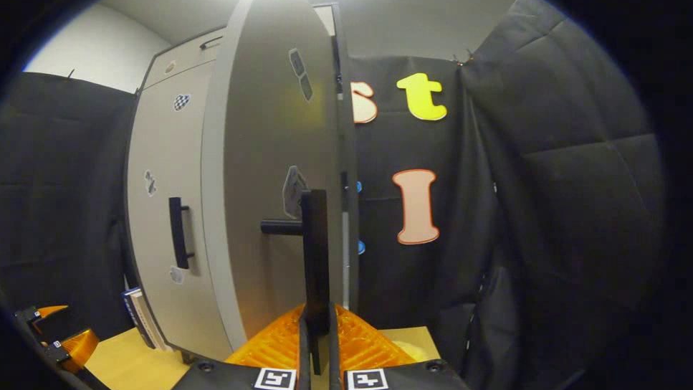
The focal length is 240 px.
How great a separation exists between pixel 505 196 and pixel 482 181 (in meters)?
0.162

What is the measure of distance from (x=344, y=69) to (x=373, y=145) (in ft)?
1.993

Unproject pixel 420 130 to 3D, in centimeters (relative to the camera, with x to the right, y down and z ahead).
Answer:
(34.1, -33.2, 97.9)

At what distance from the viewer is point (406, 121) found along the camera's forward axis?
0.985m

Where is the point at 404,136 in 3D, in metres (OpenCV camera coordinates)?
(0.262, -0.295, 0.975)

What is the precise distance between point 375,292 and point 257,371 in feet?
3.150

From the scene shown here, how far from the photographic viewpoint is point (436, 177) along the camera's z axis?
954 millimetres

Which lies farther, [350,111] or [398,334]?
[398,334]

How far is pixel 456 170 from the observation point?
3.123 ft

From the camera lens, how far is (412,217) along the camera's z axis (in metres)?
0.938

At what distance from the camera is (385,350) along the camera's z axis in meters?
0.077

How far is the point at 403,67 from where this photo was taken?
102.6 cm

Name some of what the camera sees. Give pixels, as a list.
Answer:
- open door (269, 182)

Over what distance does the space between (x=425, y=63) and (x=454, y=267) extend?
3.912 feet

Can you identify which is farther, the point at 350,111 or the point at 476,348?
the point at 476,348

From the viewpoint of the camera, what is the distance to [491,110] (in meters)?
0.790

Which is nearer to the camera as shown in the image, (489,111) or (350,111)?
(350,111)

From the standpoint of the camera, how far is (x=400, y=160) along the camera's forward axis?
962mm
